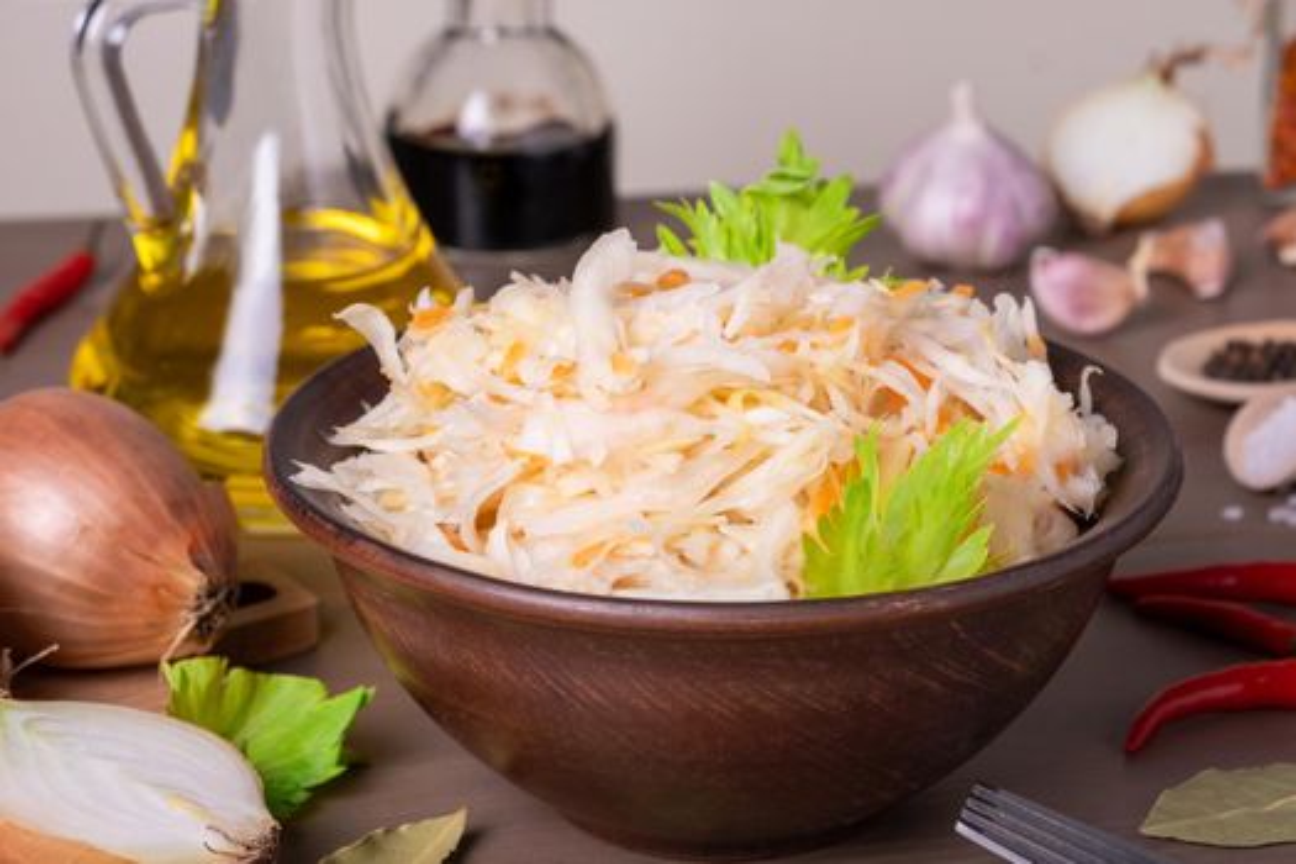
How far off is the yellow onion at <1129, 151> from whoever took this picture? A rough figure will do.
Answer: 103 centimetres
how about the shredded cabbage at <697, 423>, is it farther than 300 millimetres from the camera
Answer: yes
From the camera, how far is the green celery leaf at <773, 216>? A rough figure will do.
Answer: 71 centimetres
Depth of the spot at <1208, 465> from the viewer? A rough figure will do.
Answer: 82 centimetres
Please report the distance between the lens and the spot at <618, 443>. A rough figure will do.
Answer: 62 centimetres
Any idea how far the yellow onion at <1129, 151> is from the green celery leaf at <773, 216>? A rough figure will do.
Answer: 34 centimetres
